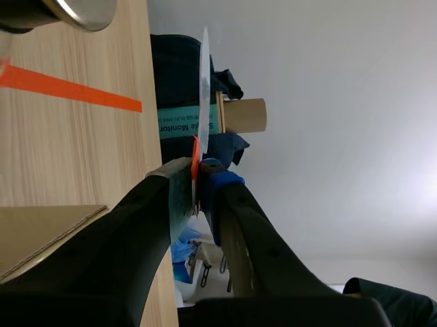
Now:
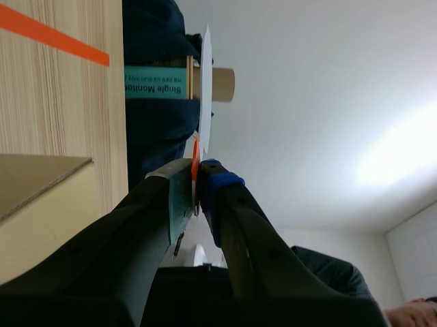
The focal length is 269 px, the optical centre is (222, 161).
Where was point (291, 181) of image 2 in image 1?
[345, 206]
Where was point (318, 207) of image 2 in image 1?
[380, 232]
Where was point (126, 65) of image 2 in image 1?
[159, 108]
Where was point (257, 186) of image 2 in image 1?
[308, 213]
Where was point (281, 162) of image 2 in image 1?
[331, 186]
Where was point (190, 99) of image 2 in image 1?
[222, 132]
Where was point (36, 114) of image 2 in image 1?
[71, 164]
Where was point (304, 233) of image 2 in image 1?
[369, 262]
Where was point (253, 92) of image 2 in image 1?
[291, 118]
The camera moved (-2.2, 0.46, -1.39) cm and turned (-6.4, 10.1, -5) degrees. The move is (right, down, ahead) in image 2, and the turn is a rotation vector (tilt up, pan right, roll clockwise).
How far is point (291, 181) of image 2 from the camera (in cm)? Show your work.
Match in image 1: (345, 206)
Lens distortion: small
Without the rotation = (345, 206) rotated by (6.4, -10.1, 5) degrees = (287, 182)
Shift in x = 287 − 291 = -4 px, too small to triangulate
Estimated depth ≈ 177.2 cm
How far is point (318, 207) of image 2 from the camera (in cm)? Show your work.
Match in image 1: (380, 232)
Lens distortion: small
Without the rotation = (380, 232) rotated by (6.4, -10.1, 5) degrees = (314, 207)
Shift in x = 314 − 318 = -4 px, too small to triangulate
Estimated depth ≈ 204.7 cm
